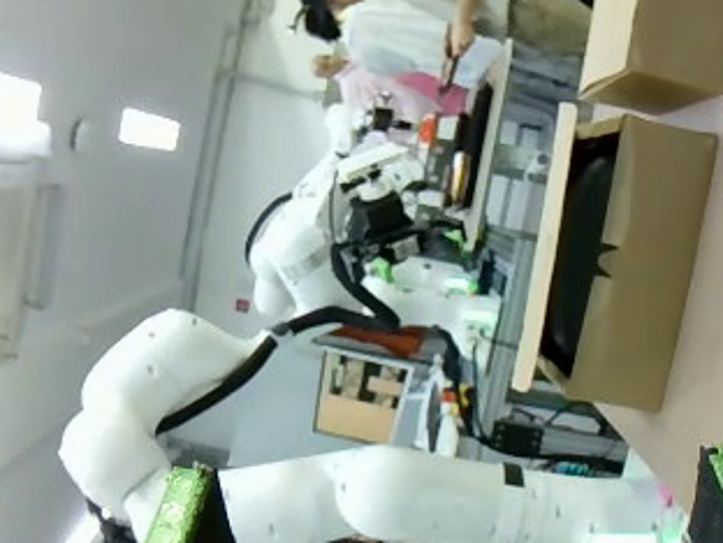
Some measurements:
1. Compared with pixel (721,381), is the box at (652,270) farther from the camera?
[a] Yes
[b] No
a
2. Pixel (601,444) or pixel (265,49): which one is farther away from the camera?
[a] pixel (601,444)
[b] pixel (265,49)
b
3. How far are pixel (721,381) and pixel (121,96) from each other?
[a] 3.91 m
[b] 1.79 m
a
4. Does the gap between the lens and pixel (47,467) exceed 2 m?
[a] No
[b] Yes
b
5. how far away is pixel (121,96) from the camera in this shot
[a] 4.07 m
[b] 6.77 m
[c] 1.47 m
[d] 2.44 m
a
6. Tell me how far into the scene pixel (578,367) sits, measured from the camera.
[a] 0.68 m
[b] 1.41 m
[c] 0.16 m
[d] 0.33 m
a
7. Could you estimate how far pixel (244,182) is from the camera?
[a] 3.77 m
[b] 6.02 m
b
